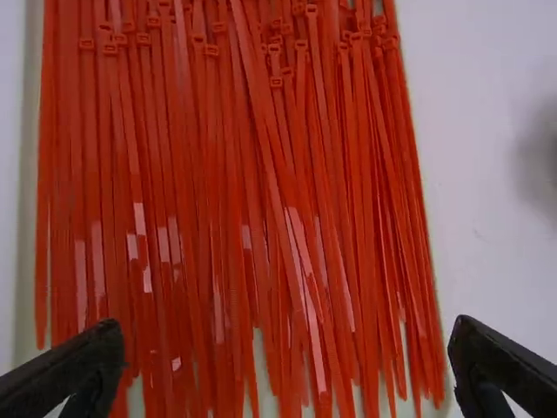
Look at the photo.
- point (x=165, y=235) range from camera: 21.2 cm
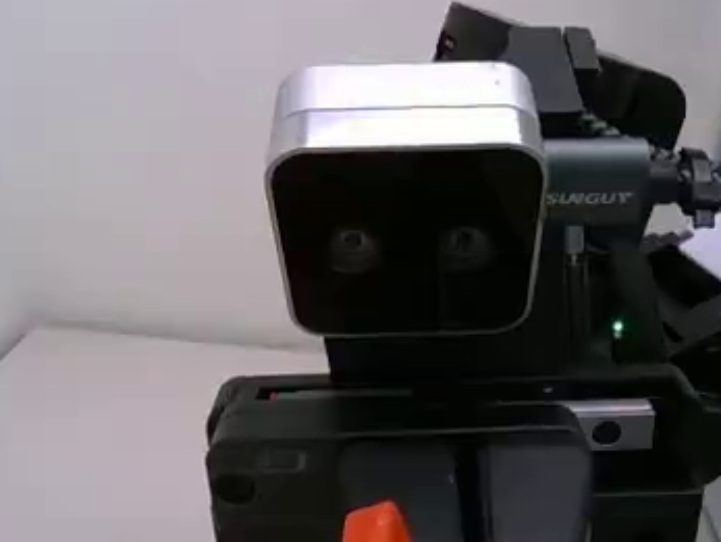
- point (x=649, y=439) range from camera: 16.7 cm
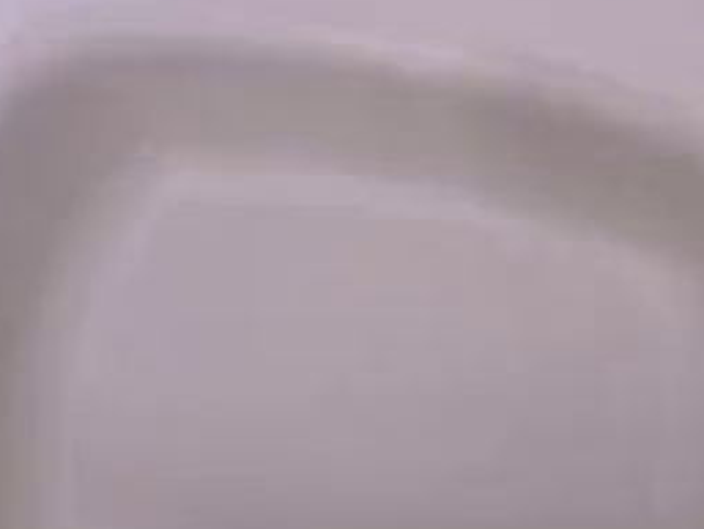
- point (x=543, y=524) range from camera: 23.3 cm
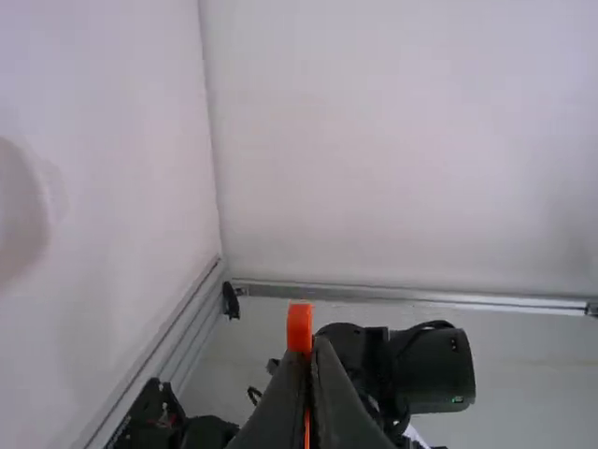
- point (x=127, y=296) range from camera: 56.1 cm
